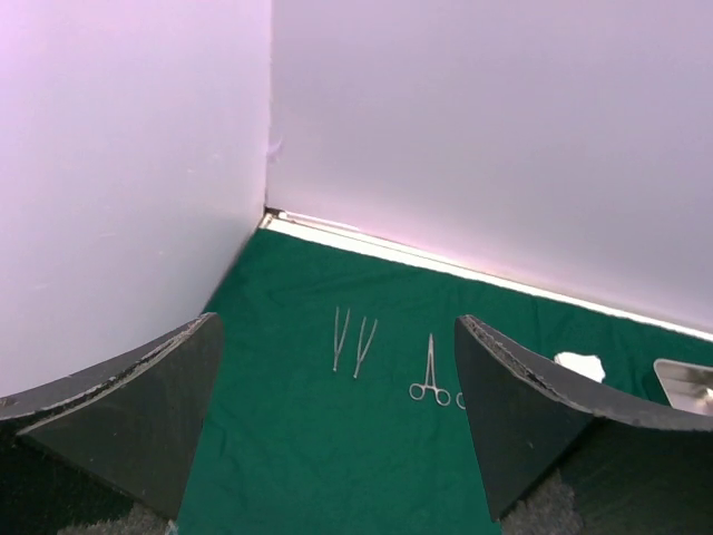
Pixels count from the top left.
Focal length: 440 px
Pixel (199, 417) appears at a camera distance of 12.8 centimeters.
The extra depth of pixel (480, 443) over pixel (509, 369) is 2.3 centimeters.
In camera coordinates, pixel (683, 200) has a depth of 77.0 centimeters.
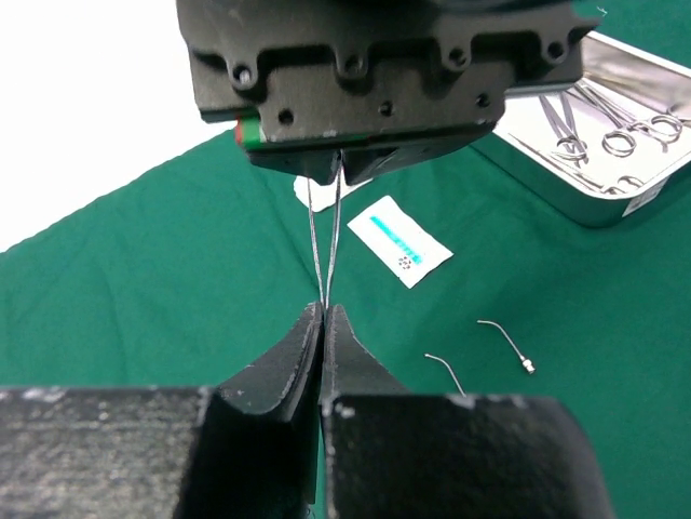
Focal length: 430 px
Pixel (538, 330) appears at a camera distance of 30.3 centimeters.
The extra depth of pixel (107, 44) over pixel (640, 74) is 8.5 centimeters.
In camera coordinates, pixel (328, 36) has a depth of 7.7 centimeters.
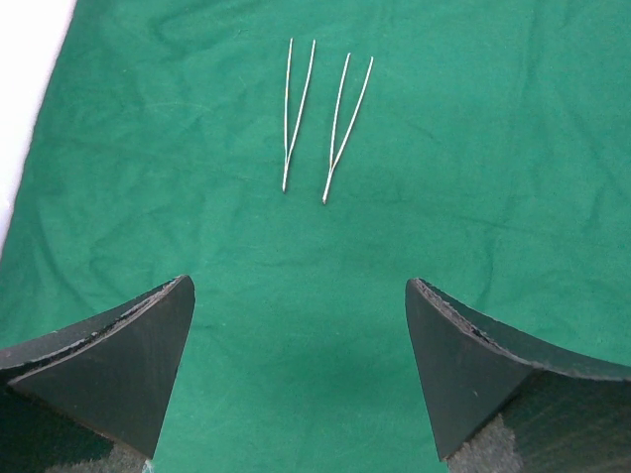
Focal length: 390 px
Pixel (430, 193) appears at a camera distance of 32.2 centimeters.
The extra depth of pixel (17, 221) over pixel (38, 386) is 28.0 centimeters.
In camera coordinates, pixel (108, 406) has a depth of 8.8 centimeters.
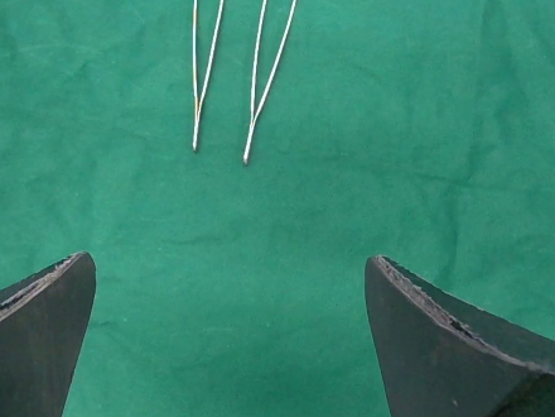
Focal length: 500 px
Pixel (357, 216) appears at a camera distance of 32.9 centimeters.
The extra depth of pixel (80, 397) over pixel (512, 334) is 22.4 centimeters.
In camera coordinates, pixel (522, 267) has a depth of 32.6 centimeters.
